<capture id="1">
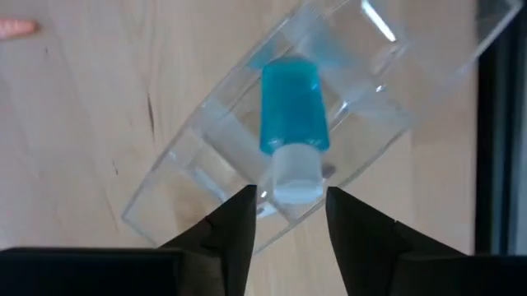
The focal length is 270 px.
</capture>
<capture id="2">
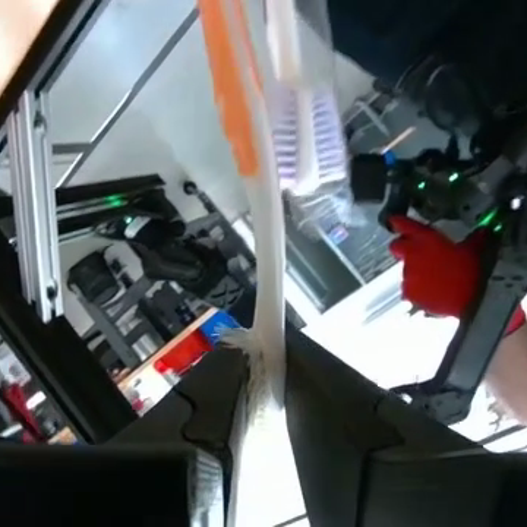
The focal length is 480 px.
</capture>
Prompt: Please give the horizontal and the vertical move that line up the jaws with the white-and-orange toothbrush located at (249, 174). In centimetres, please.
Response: left 0.4; up 4.0

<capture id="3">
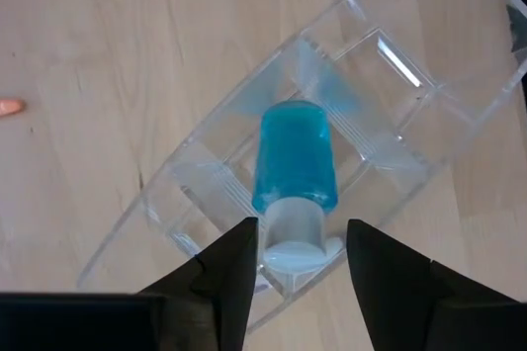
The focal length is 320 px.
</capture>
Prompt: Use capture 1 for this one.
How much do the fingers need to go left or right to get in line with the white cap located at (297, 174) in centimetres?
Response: right 0.2

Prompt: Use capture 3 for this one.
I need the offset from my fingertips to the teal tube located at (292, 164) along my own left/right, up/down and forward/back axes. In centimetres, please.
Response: left 0.2; up 1.9; forward 1.5

